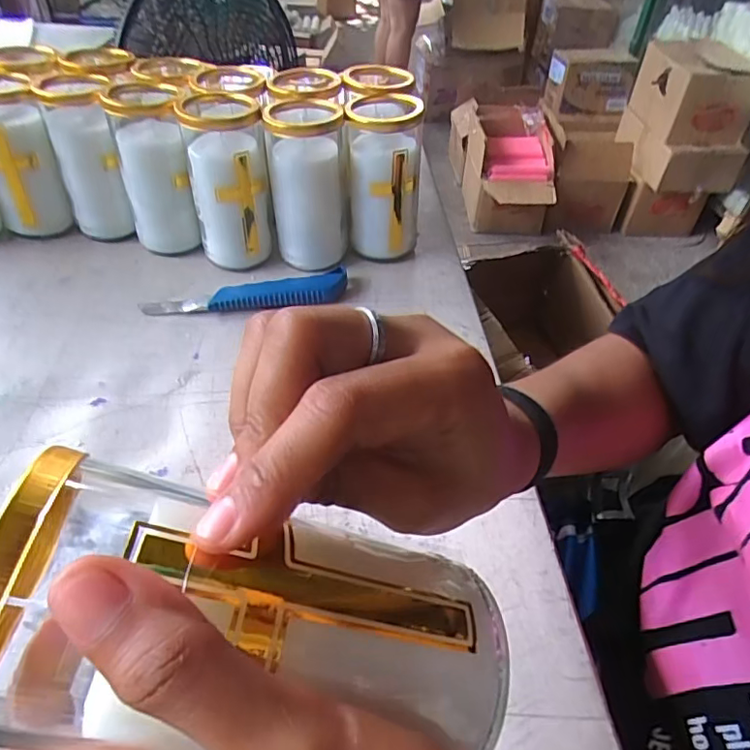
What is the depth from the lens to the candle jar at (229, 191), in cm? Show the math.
Edge pixels: (215, 91), (240, 270)
Real size across the view ≈ 16.4 cm
Size in the image = sqrt((240 - 215)^2 + (270 - 91)^2) = 181 px
Focal length ≈ 540 px
Depth = focal length * real size / size in the image = 540 * 16.4 / 181 = 48.9 cm
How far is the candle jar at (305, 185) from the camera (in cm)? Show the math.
Edge pixels: (301, 99), (311, 271)
Real size across the view ≈ 15.6 cm
Size in the image = sqrt((311 - 301)^2 + (271 - 99)^2) = 172 px
Depth = focal length * real size / size in the image = 540 * 15.6 / 172 = 49.0 cm
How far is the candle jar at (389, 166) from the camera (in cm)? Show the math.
Edge pixels: (384, 94), (384, 260)
Real size across the view ≈ 15.6 cm
Size in the image = 260 - 94 = 166 px
Depth = focal length * real size / size in the image = 540 * 15.6 / 166 = 50.7 cm
